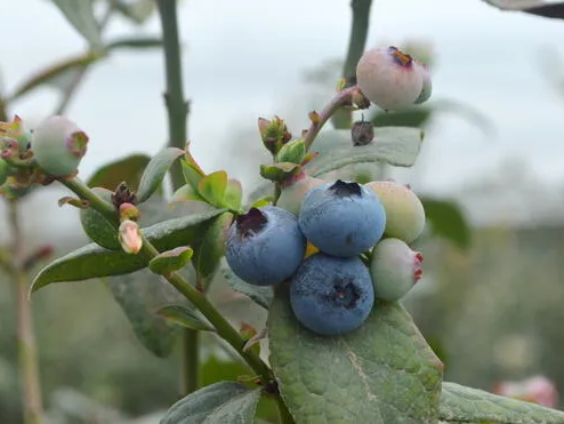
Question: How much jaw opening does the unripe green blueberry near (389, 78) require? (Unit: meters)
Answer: 0.013m.

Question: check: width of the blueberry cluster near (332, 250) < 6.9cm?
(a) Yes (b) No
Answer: a

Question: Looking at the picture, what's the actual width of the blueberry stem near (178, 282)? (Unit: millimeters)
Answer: 2mm.

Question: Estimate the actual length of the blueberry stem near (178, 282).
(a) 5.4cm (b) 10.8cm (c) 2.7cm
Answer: a

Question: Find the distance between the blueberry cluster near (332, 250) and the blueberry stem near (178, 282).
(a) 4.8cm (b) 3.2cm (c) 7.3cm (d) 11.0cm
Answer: b

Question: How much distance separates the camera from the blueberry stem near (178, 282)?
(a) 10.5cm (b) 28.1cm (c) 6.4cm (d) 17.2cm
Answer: b

